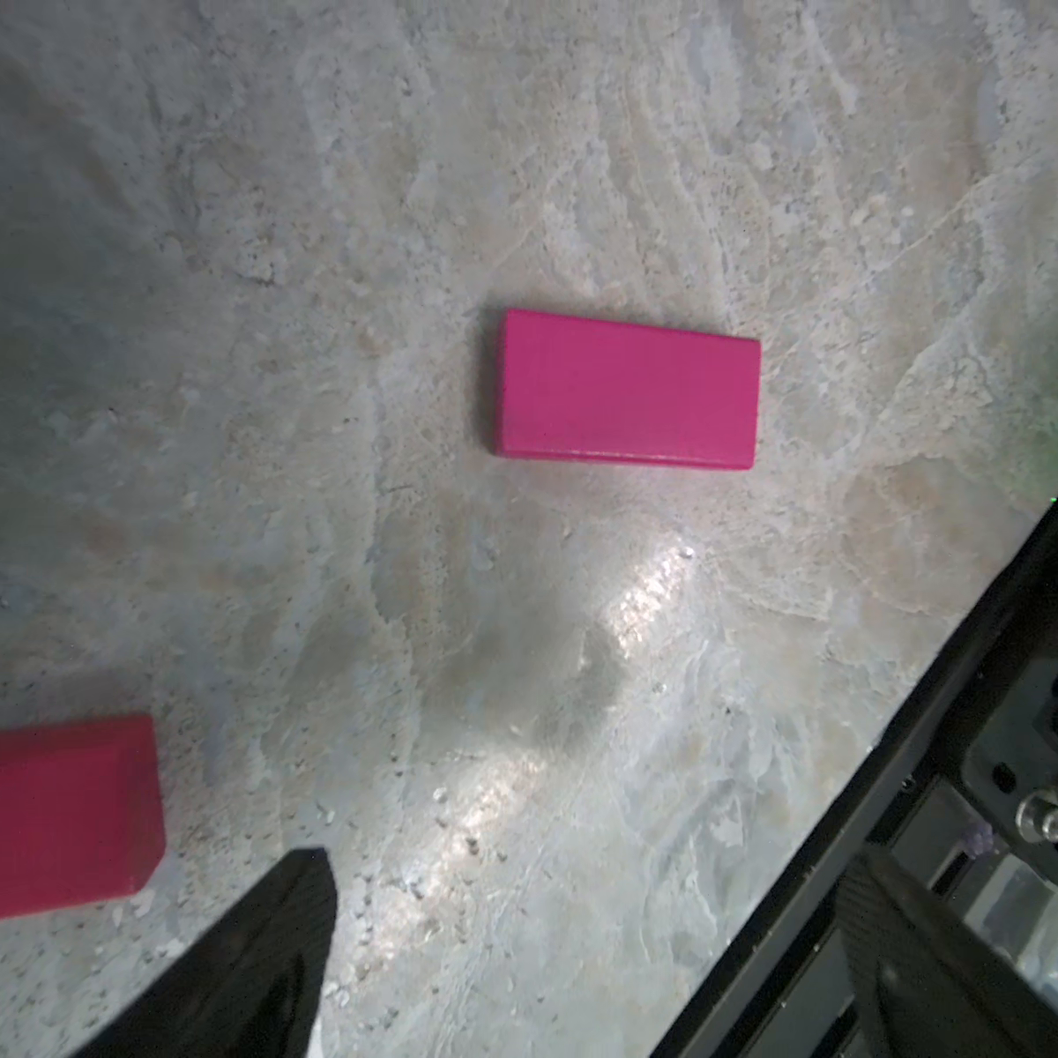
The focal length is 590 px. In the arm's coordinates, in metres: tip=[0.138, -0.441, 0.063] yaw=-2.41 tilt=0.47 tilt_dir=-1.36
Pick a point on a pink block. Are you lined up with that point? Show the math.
Pink block: at (613, 391)
Where the gripper would land: (528, 741)
Error right in the image ≈ 0.017 m
Error up in the image ≈ 0.079 m
Image right, in the arm's axes = (cos(yaw), sin(yaw)) = (cos(-2.41), sin(-2.41)) = (-0.744, -0.668)
Image up, in the arm's axes = (-sin(yaw), cos(yaw)) = (0.668, -0.744)
Move = error right · image right + error up · image up = 0.017 · (-0.744, -0.668) + 0.079 · (0.668, -0.744) = (0.040, -0.070) m
New position = tip + move = (0.138, -0.441) + (0.040, -0.070) = (0.178, -0.511) m
Length of the move = √(0.040² + (-0.070)²) = 0.081 m
Lined up (within 0.02 m)? 0.081 ≥ 0.02, so no
